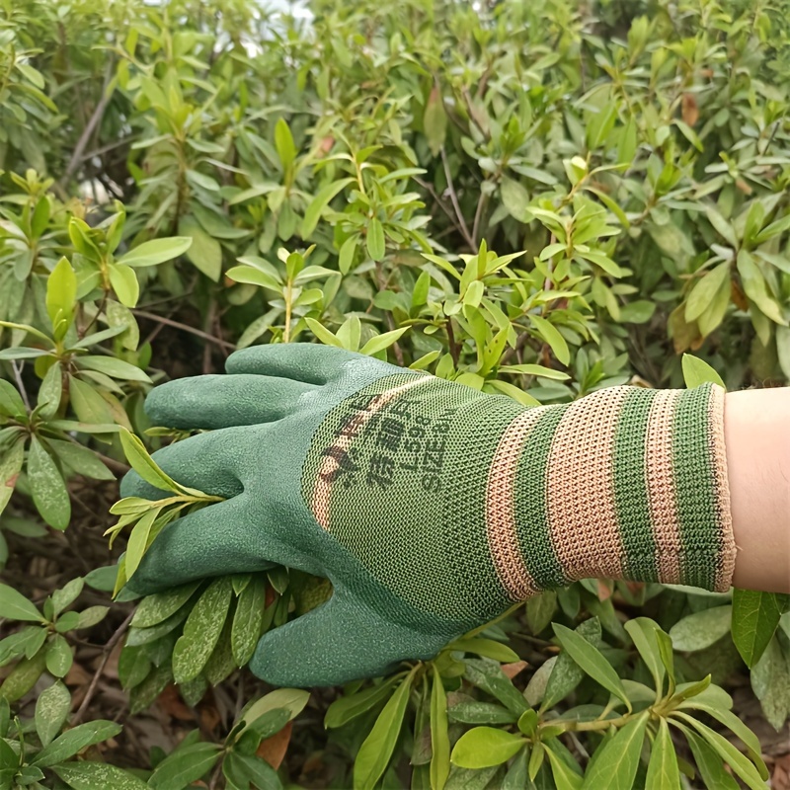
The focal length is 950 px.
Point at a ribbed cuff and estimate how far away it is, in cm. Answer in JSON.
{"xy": [621, 491], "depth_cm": 32.7}
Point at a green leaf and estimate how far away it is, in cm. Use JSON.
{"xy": [201, 630], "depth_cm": 36.7}
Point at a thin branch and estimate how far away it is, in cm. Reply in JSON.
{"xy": [90, 126], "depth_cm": 60.8}
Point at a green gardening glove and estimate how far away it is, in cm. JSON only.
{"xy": [428, 497], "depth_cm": 35.0}
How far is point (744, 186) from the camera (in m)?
0.537
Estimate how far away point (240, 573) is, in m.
0.378
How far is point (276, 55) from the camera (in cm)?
65.3
